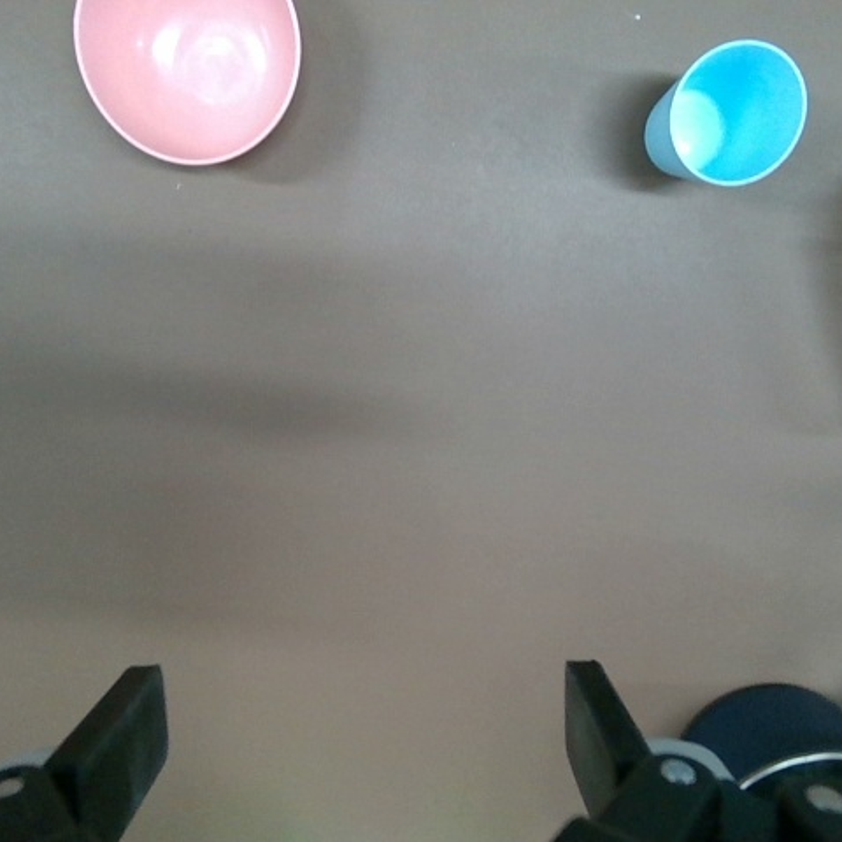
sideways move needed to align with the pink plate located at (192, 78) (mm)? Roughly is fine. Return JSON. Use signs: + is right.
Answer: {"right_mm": -133}
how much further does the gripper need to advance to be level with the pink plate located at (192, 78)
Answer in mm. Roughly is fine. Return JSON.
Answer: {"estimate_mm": 316}
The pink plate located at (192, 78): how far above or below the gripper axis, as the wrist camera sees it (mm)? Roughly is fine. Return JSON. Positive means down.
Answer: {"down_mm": -255}
